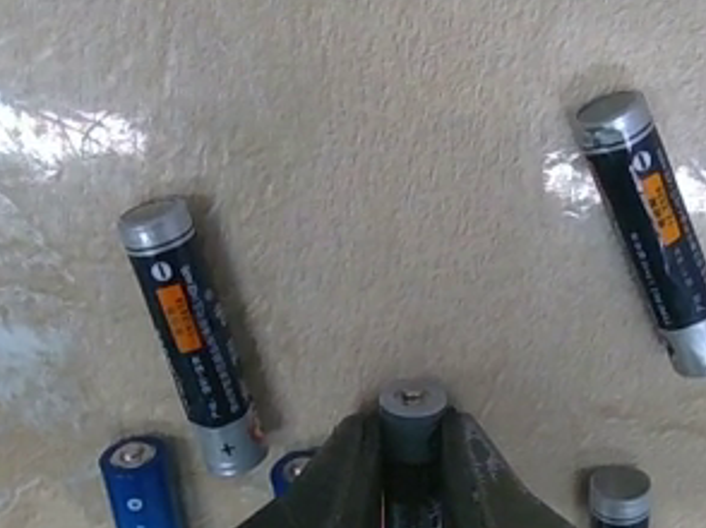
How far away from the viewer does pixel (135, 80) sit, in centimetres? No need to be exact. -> 13
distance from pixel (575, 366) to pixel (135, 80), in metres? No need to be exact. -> 0.08
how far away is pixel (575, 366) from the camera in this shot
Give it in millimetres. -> 143
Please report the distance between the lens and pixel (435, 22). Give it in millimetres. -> 122
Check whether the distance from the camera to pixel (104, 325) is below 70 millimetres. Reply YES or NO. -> NO
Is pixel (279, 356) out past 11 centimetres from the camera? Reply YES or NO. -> YES
